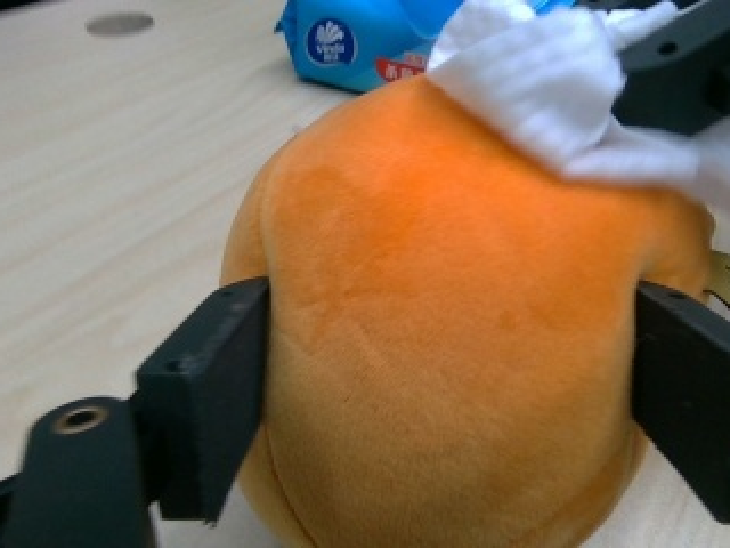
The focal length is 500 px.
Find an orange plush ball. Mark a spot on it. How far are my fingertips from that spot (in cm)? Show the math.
Where the fingertips would meet: at (441, 307), depth ≈ 11.4 cm
Orange plush ball: at (455, 263), depth ≈ 7.5 cm
Ahead = object depth - fingertip depth = 7.5 - 11.4 = -3.9 cm
Right of the fingertips ≈ -0.1 cm
Down from the fingertips ≈ -0.9 cm
Total distance = √(ahead² + right² + down²) = √((-3.9)² + (-0.1)² + (-0.9)²) = 4.0 cm
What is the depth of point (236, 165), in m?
0.27
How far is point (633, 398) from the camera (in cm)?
8.6
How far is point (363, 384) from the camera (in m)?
0.07
